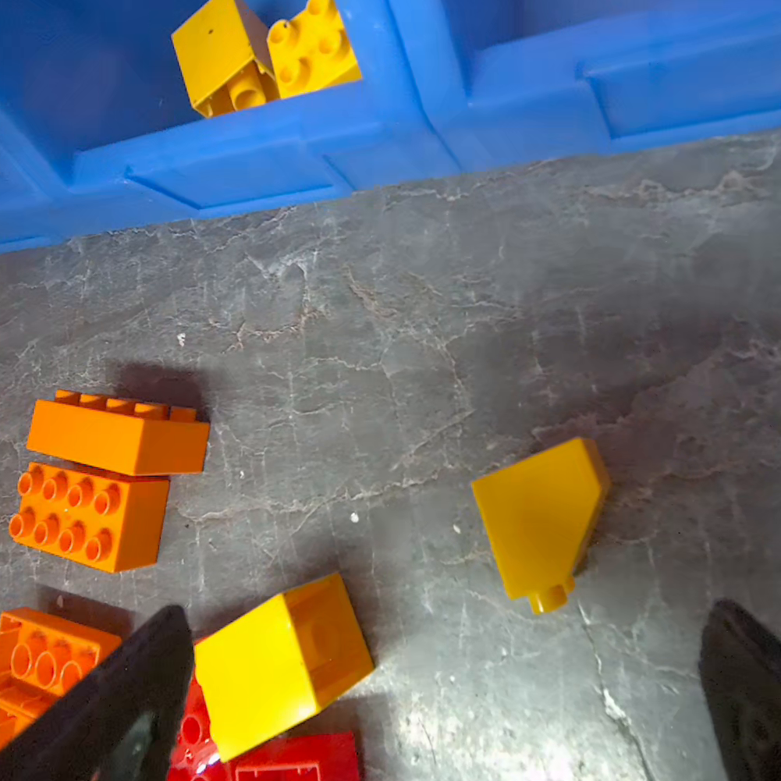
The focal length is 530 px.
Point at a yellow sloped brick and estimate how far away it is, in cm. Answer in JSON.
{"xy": [543, 517], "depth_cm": 13.2}
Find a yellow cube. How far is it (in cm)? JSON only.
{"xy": [283, 663], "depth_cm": 15.2}
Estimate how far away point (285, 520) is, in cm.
19.7
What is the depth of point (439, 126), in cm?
14.0
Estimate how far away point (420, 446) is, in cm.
18.2
